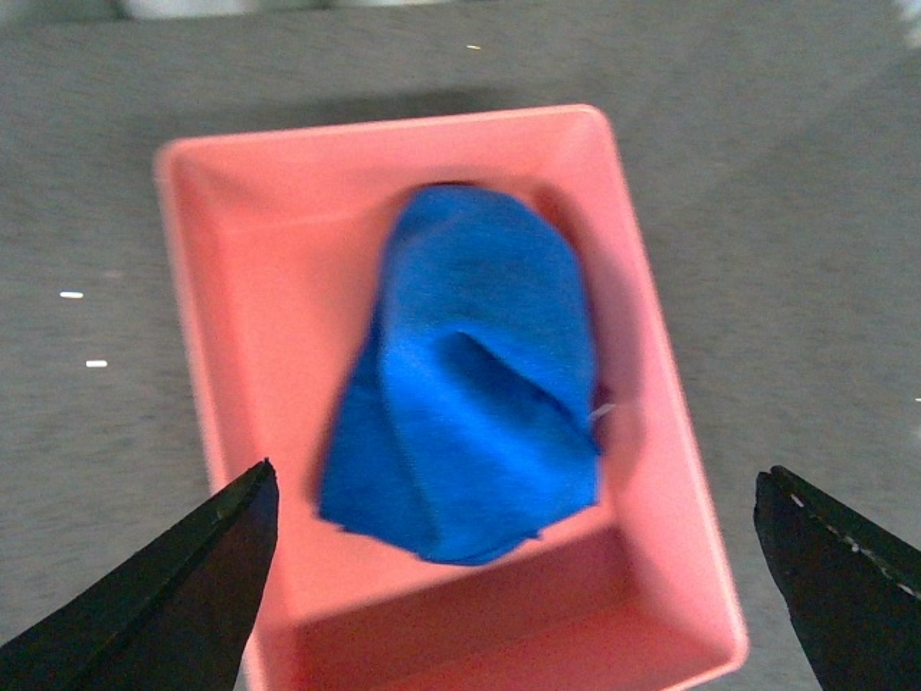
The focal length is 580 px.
- Is the breadth of the blue towel @ (468, 380) smaller than 8 cm? (yes/no)
- no
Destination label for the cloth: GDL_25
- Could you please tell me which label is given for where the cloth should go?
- The label given for the cloth's destination is GDL_25.
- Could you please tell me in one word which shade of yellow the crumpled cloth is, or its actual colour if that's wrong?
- Blue
- What depth would a depth sensor at the camera report for the blue towel @ (468, 380)?
- 28.8 cm
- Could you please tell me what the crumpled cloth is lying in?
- The cloth is lying in a pinkish-red, open-topped container.
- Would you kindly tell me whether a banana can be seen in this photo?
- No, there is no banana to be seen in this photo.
